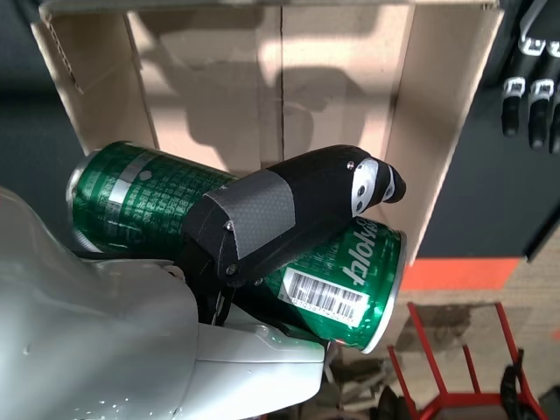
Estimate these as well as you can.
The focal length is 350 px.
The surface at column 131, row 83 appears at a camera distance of 25.9 centimetres.
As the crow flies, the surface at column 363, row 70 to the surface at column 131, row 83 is 17.9 centimetres.
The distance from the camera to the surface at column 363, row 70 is 27.1 centimetres.
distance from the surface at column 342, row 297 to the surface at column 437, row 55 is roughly 17.8 centimetres
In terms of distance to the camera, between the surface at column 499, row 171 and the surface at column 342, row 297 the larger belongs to the surface at column 499, row 171.
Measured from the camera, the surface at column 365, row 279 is 11.9 centimetres away.
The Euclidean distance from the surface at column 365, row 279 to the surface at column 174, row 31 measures 22.9 centimetres.
